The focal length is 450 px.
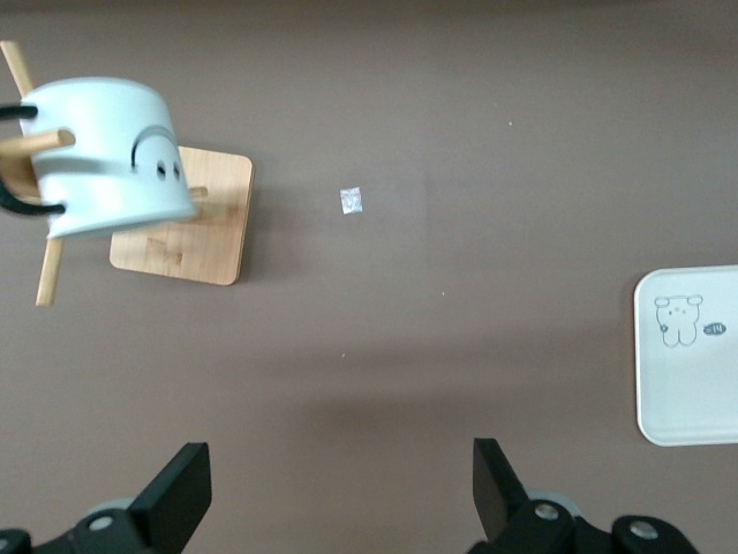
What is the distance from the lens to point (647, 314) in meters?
0.548

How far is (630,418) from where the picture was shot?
0.557 metres

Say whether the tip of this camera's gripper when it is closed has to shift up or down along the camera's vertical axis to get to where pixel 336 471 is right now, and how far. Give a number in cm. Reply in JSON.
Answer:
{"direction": "down", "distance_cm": 17.9}

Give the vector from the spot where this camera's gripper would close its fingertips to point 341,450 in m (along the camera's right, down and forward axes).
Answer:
(-0.029, 0.151, 0.401)

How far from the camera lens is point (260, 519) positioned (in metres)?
0.571

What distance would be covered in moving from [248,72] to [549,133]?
37.8cm

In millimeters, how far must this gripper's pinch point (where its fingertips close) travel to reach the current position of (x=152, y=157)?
230

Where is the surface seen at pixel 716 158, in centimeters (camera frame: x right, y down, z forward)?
(42.1, -15.1, 54.3)

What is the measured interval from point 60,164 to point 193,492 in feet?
0.739

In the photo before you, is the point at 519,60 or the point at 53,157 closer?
the point at 53,157

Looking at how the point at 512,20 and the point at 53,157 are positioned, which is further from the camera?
the point at 512,20

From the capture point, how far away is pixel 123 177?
27.4 cm

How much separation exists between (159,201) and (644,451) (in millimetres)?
612

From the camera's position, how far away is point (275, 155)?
552mm

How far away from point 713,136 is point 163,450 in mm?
791

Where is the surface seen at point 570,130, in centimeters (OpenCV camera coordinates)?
(24.2, -18.5, 54.5)

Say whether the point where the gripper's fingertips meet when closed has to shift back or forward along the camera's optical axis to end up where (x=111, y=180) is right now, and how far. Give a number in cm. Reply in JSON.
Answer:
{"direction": "forward", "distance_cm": 10.7}

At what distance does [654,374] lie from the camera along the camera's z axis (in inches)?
21.68

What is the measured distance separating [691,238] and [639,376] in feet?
0.599

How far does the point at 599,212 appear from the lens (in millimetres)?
548

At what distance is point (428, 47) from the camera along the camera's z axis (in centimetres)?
54.4

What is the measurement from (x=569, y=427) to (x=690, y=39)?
1.629 feet

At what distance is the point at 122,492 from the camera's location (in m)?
0.573

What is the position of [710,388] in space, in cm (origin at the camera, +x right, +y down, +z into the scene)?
(42.1, 13.2, 55.0)
